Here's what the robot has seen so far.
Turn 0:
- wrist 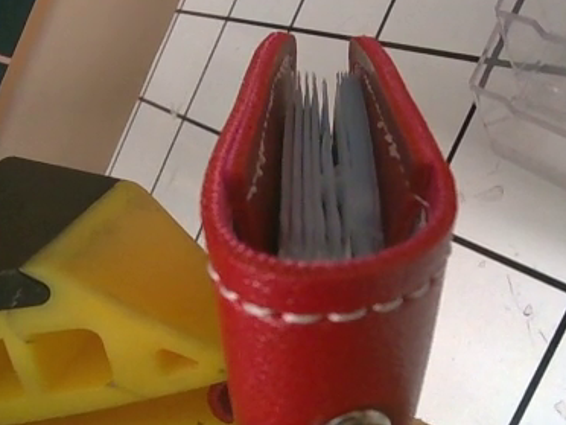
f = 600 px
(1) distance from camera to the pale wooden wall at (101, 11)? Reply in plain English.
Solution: Estimated at 67.3 centimeters.
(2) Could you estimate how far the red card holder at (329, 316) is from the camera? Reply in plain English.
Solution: Somewhere near 4.1 centimeters.
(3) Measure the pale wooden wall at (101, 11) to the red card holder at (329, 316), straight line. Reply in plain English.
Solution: 70.2 centimeters
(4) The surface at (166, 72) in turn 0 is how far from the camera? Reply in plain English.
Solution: 62.4 centimeters, roughly.
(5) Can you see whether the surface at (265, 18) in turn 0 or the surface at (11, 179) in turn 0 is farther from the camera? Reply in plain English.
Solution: I'd go with the surface at (265, 18) in turn 0.
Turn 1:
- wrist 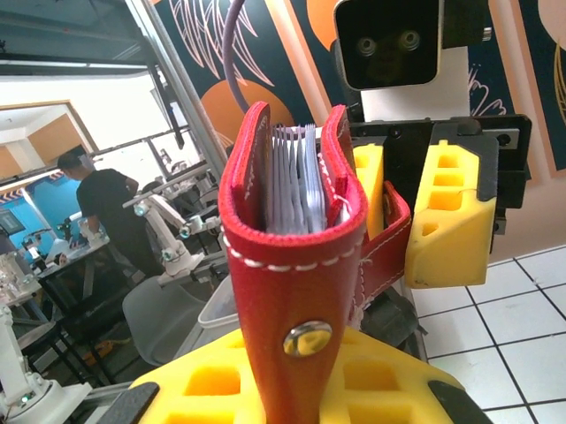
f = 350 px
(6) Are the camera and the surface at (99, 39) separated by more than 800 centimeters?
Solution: no
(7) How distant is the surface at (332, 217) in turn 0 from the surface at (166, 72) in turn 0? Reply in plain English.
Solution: About 59.3 centimeters, straight-line.
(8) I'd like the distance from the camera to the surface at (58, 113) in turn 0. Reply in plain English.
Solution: Maybe 68.3 centimeters.
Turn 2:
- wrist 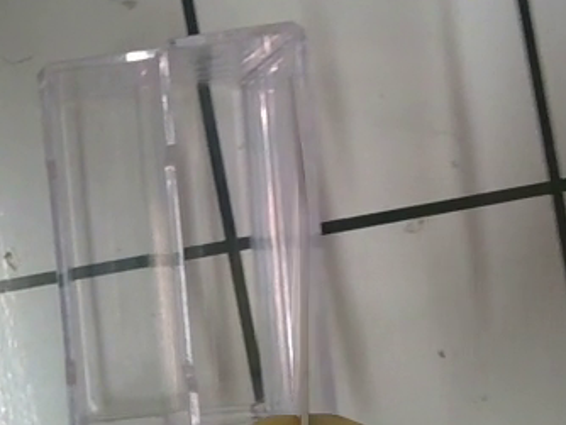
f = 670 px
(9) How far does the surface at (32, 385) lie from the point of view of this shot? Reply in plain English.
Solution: 21.3 centimeters from the camera.
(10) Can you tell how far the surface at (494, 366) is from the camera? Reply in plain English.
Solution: It's 20.4 centimeters away.
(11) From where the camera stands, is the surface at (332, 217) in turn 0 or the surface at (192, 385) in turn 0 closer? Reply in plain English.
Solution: The surface at (332, 217) in turn 0, by the look of it.
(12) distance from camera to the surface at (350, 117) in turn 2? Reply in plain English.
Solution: Approximately 20.4 centimeters.
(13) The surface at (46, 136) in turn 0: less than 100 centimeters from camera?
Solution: yes
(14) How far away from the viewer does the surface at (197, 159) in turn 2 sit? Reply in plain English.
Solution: Maybe 20.6 centimeters.
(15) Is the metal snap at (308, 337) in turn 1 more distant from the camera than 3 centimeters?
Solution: yes
